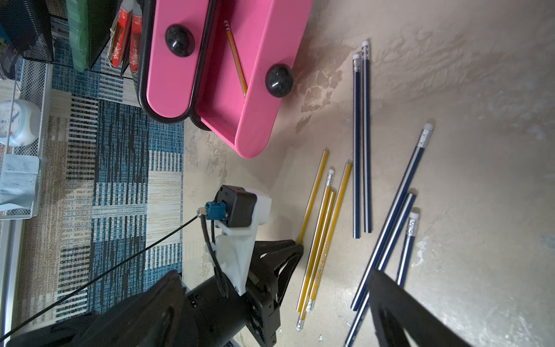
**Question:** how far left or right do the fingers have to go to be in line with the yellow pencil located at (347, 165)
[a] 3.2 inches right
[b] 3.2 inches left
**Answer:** [a]

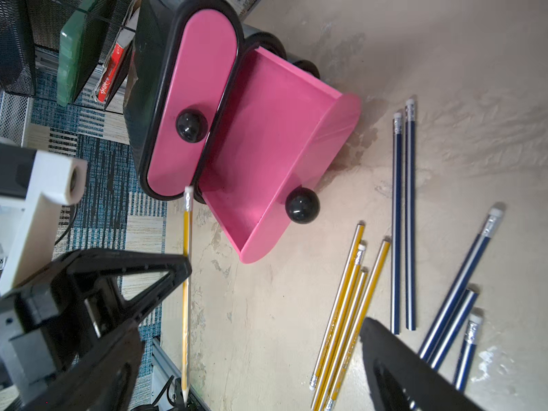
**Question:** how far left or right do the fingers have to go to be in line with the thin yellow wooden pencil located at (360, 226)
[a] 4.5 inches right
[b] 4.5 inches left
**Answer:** [a]

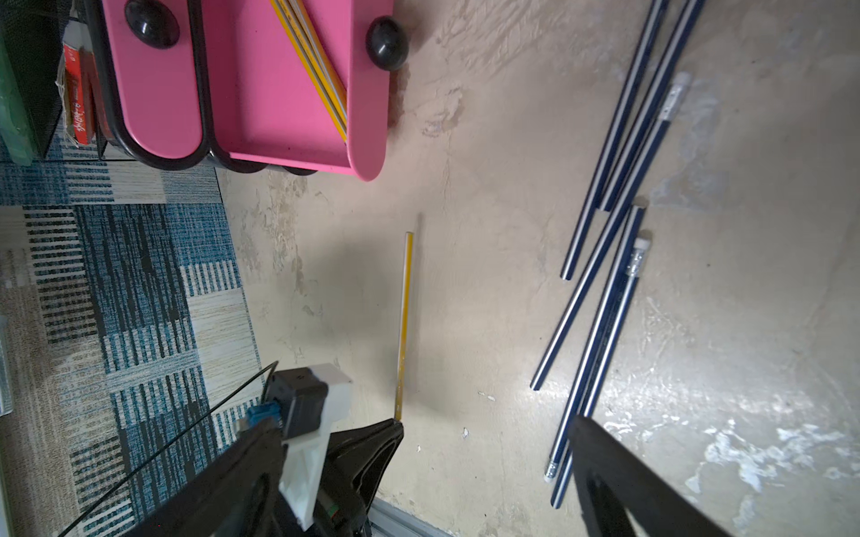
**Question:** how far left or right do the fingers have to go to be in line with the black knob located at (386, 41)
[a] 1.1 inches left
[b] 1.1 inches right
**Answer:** [a]

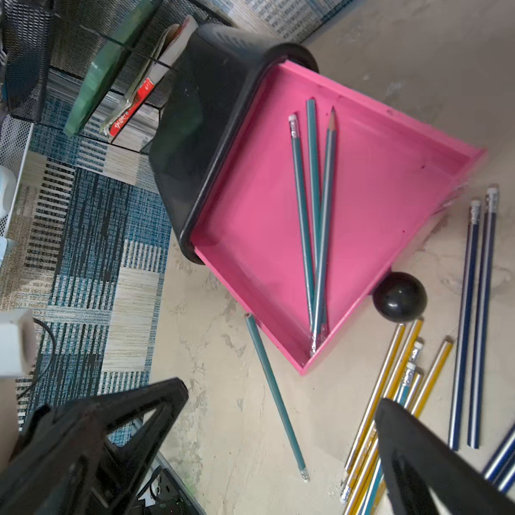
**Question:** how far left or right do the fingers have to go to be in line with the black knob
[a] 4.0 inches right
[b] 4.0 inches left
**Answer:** [a]

